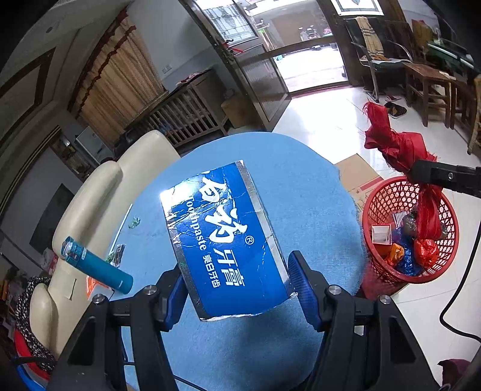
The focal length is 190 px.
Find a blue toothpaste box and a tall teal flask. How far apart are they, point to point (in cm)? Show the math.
Blue toothpaste box: pixel (226, 249), depth ~ 9.0 cm
Tall teal flask: pixel (86, 261), depth ~ 32.8 cm
Offset in the image plane ~ 39.8 cm
Depth offset = 32.8 - 9.0 = 23.8 cm
Distance = sqrt(offset in the image plane**2 + depth offset**2) = sqrt(39.8**2 + 23.8**2) = 46.4 cm
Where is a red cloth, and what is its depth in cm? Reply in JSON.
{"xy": [390, 146], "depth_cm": 10.6}
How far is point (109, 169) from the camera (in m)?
0.715
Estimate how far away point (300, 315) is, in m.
0.218
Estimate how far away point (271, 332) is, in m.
0.221
